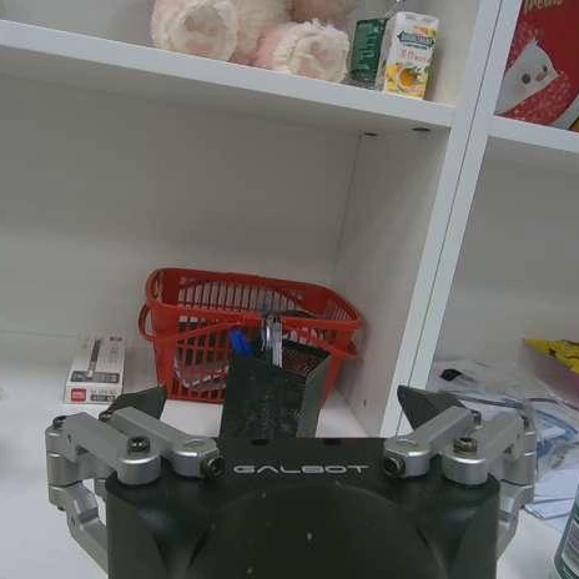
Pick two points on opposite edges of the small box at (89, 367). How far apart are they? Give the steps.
True size ≈ 5.5 cm
Opposite edges: (71, 367), (122, 369)
Size in pixels = sqrt((122 - 71)^2 + (369 - 367)^2) = 51 px
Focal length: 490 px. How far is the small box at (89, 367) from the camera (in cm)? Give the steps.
Depth = focal length * true size / size in pixels = 490 * 5.5 / 51 = 52.8 cm
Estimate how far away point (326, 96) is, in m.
0.410
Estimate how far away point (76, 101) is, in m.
0.594
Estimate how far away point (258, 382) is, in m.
0.413
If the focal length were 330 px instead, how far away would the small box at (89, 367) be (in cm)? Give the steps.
Depth = focal length * true size / size in pixels = 330 * 5.5 / 51 = 35.6 cm
